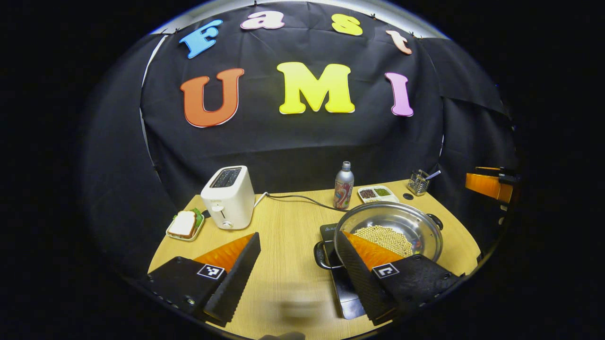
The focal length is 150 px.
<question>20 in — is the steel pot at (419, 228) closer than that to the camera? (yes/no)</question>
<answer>Yes.</answer>
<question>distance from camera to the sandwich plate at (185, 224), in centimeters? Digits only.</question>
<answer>37.2</answer>
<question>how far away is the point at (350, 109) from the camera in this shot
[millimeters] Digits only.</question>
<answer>600</answer>
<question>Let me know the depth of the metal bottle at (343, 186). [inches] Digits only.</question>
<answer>18.0</answer>
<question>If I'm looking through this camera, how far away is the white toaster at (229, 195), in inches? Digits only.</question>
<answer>14.5</answer>
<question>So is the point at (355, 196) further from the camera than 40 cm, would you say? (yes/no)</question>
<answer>Yes.</answer>
